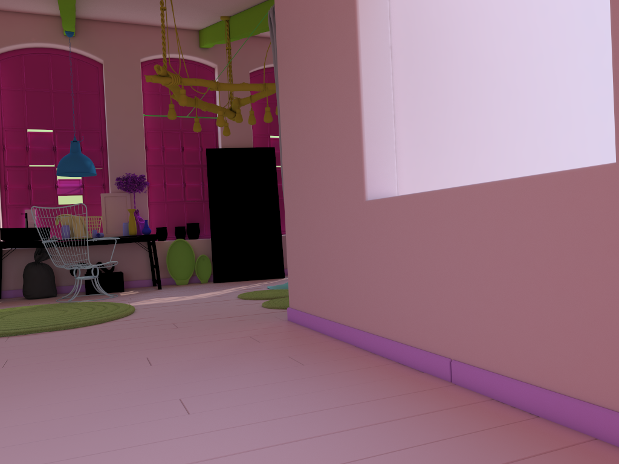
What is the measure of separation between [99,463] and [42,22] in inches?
312

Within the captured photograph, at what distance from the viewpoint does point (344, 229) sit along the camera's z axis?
139 inches

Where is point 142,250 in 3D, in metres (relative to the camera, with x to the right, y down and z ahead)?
(-2.63, 0.19, 8.43)

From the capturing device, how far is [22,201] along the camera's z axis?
26.2 ft

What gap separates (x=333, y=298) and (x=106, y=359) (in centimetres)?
155

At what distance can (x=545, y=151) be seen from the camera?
395 centimetres

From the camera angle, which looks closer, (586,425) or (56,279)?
(586,425)

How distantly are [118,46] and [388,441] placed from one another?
8.07 m

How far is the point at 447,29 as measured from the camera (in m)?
3.61

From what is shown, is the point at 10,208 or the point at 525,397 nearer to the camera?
the point at 525,397

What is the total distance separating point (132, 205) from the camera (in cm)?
837

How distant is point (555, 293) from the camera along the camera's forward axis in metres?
1.98

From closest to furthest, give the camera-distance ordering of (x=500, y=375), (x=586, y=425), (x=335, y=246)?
1. (x=586, y=425)
2. (x=500, y=375)
3. (x=335, y=246)

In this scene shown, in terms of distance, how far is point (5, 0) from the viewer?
22.0ft

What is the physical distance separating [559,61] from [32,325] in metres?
4.75

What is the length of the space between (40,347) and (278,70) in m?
2.87

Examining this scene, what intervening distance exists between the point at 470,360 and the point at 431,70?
6.59 feet

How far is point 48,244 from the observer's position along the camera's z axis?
729cm

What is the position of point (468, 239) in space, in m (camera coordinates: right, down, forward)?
(0.72, 0.01, 2.41)

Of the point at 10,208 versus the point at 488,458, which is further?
the point at 10,208

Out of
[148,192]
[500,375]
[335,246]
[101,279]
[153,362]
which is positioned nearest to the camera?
[500,375]

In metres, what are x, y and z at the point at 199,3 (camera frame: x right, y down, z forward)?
(-1.26, -2.69, 6.16)

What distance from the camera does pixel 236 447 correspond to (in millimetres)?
1905
